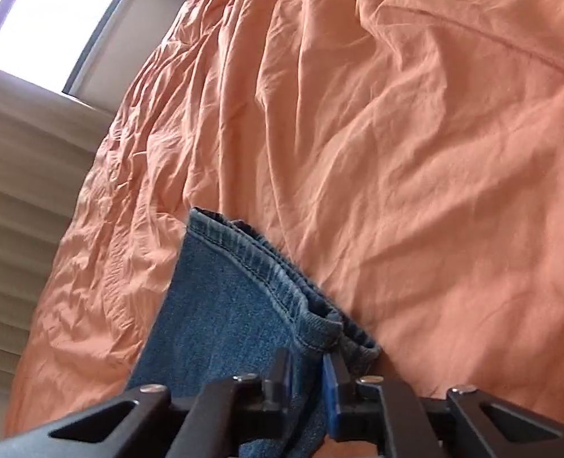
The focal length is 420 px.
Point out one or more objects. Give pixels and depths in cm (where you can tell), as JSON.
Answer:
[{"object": "sheet", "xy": [510, 160], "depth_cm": 15.2}, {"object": "pant legs", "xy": [244, 307]}]

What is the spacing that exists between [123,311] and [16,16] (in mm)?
1675

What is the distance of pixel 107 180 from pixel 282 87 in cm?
54.7

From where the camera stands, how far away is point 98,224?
2.397 ft

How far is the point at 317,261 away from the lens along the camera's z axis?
0.23 meters

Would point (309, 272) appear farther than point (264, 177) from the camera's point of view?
No

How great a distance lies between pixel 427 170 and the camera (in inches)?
7.53

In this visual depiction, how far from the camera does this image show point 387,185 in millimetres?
210

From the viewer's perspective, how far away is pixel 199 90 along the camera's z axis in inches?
19.75

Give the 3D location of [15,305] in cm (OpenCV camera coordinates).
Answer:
(-119.0, 31.8, 160.1)

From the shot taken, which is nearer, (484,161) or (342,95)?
(484,161)

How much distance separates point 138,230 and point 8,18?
1.62 m

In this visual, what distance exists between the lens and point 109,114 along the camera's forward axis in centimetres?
149.0

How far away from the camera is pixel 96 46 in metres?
1.49

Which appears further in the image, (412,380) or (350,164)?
(350,164)

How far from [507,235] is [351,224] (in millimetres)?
91

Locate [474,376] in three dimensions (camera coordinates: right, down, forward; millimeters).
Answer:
(68, 52, 134)

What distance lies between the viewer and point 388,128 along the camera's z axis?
22.2 cm
